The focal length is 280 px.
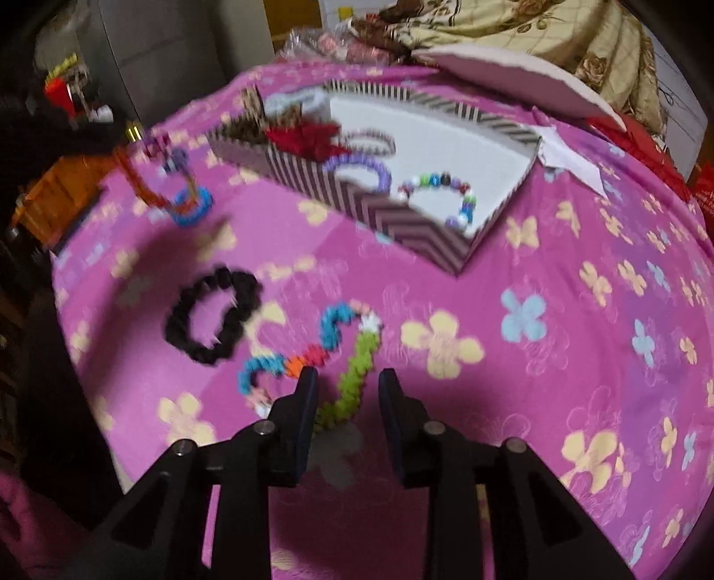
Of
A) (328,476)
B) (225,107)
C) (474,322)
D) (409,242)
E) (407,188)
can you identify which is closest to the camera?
(328,476)

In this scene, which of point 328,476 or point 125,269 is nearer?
point 328,476

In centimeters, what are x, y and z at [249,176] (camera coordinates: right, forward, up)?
(-9.8, 24.8, 13.3)

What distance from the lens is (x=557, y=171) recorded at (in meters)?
0.205

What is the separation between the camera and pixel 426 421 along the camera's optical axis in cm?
8.4

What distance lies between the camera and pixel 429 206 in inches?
7.48

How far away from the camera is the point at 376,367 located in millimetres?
136

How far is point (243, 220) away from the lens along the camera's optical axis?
20.9cm

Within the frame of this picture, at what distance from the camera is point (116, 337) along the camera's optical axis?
0.163 metres

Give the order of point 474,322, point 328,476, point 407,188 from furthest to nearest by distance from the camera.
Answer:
point 407,188 → point 474,322 → point 328,476

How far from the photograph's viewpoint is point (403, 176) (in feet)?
0.703

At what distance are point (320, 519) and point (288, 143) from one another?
0.267 meters

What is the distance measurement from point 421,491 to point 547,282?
15.2 cm

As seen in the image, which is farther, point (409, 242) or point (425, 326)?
point (409, 242)

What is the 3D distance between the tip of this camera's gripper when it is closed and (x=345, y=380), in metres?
0.004

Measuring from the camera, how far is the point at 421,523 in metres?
0.093

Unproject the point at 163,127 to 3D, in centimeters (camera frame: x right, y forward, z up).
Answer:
(-47.5, 48.5, 46.6)

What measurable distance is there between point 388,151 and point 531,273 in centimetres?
17.5

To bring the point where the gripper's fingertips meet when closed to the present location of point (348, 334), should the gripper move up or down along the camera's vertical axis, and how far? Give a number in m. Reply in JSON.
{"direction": "up", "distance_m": 0.021}

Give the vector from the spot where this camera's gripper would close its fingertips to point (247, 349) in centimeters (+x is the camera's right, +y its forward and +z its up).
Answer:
(-5.6, 1.9, 1.1)

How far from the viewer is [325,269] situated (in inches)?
6.79

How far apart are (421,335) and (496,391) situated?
5.2 cm

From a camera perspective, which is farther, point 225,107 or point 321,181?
point 225,107

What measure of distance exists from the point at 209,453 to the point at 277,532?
6.9cm

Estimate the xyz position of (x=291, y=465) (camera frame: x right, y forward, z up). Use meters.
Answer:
(-0.015, 0.068, -0.046)

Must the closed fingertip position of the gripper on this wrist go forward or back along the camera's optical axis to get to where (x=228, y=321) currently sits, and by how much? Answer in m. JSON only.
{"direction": "forward", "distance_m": 0.021}

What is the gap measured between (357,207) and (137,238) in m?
0.237
